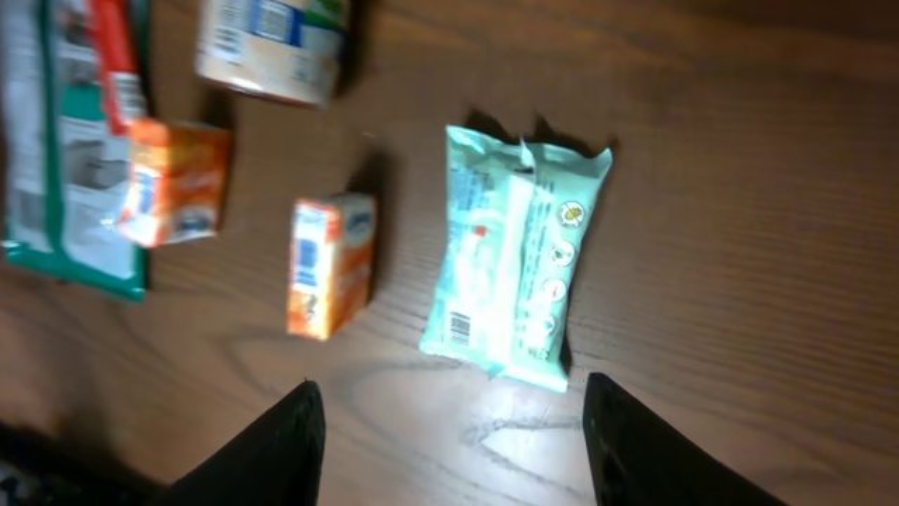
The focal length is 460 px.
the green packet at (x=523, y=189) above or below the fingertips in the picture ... above
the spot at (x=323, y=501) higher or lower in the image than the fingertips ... lower
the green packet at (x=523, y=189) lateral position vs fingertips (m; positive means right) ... 0.04
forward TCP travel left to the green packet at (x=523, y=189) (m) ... 0.14
